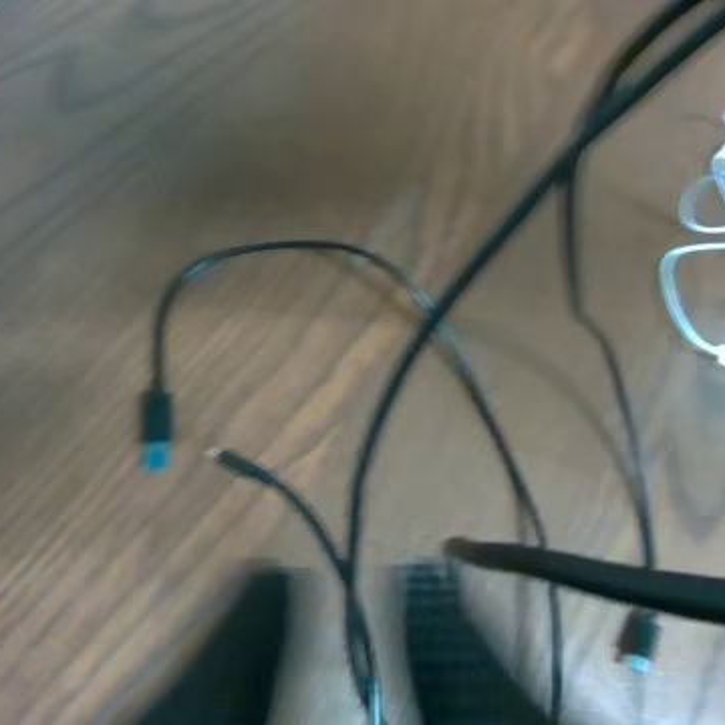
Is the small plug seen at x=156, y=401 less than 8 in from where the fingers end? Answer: no
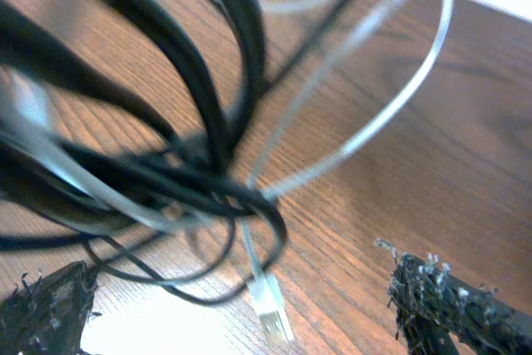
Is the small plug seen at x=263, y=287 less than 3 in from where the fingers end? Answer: no
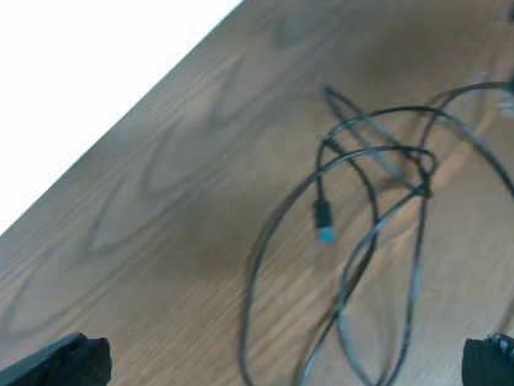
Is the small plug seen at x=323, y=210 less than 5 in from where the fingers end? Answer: no
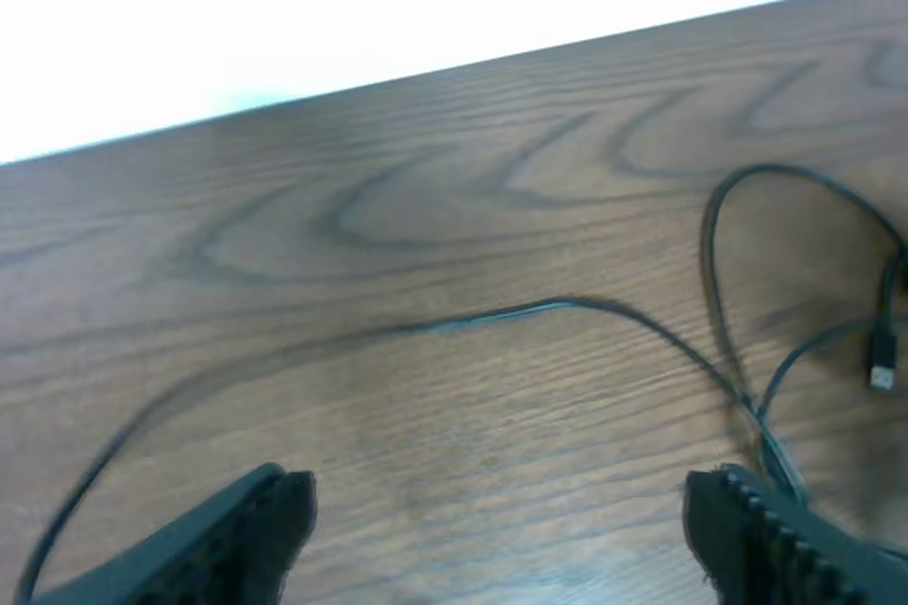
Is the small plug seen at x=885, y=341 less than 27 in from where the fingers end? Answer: yes
